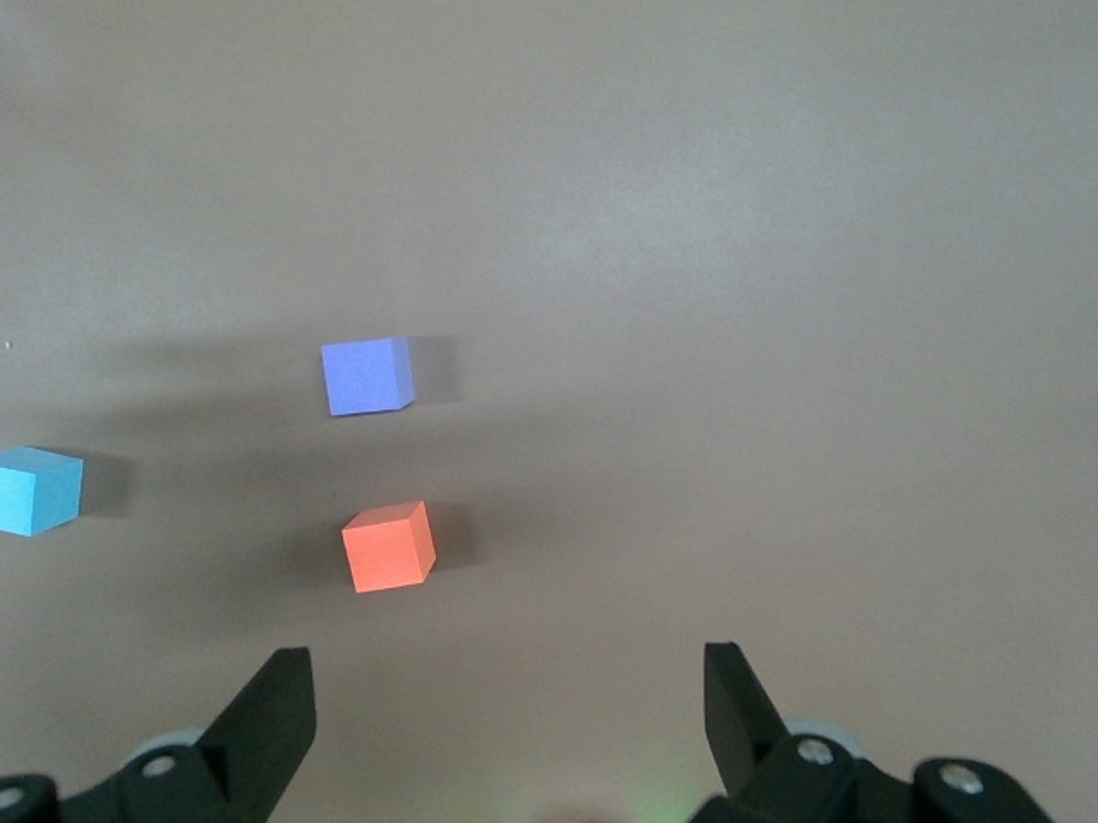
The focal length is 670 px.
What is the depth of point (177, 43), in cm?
58.1
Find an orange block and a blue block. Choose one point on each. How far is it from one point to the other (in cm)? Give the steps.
Orange block: at (390, 546), depth ≈ 58.8 cm
Blue block: at (38, 491), depth ≈ 59.2 cm
Offset in the image plane ≈ 32.3 cm
Depth offset = 59.2 - 58.8 = 0.4 cm
Straight-line distance = sqrt(offset in the image plane^2 + depth offset^2) = sqrt(32.3^2 + 0.4^2) = 32.3 cm
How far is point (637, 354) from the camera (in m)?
0.615
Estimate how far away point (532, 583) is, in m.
0.654
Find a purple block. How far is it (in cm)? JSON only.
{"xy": [364, 376], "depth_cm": 56.3}
